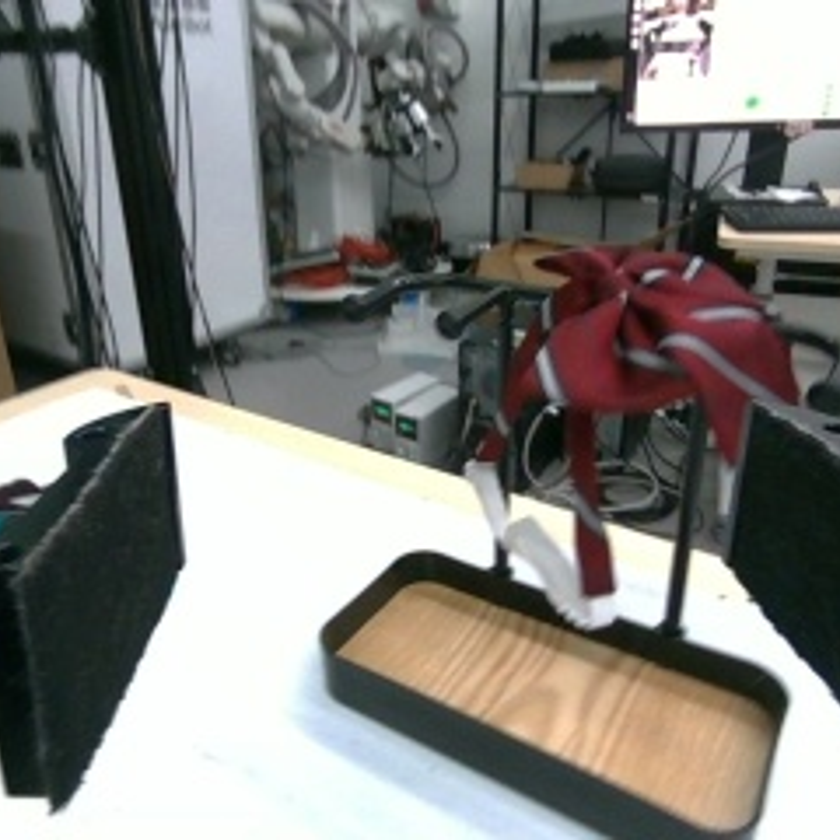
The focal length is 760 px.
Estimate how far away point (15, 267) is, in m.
2.277
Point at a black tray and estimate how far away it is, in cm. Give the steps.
Location: (554, 694)
Edge pixels: (325, 625), (768, 780)
Span in pixels = sqrt((768 - 325)^2 + (780 - 625)^2) = 469 px
Actual span ≈ 20.4 cm
Distance from the camera = focal length * actual span / span in pixels = 760 * 20.4 / 469 = 33.1 cm
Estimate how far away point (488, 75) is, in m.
3.149
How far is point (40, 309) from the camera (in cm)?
228.5
